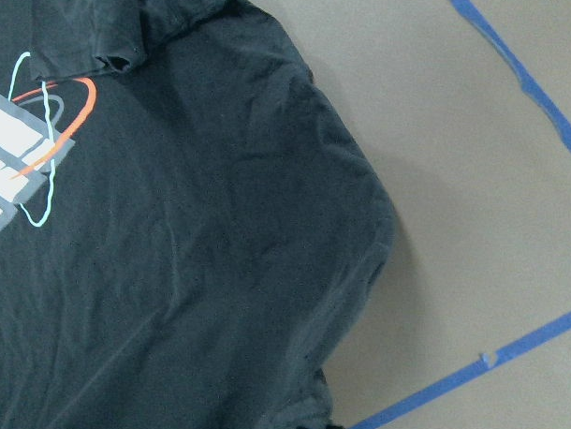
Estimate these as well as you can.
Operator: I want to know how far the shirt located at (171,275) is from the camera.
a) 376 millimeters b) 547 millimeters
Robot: a
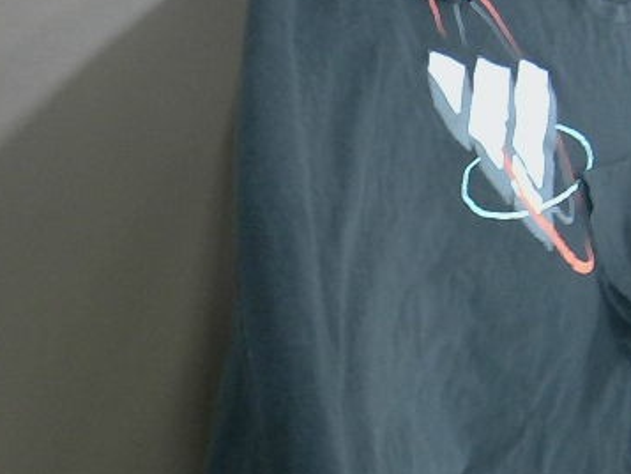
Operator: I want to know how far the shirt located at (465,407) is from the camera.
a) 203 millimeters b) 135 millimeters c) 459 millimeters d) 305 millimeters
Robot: c
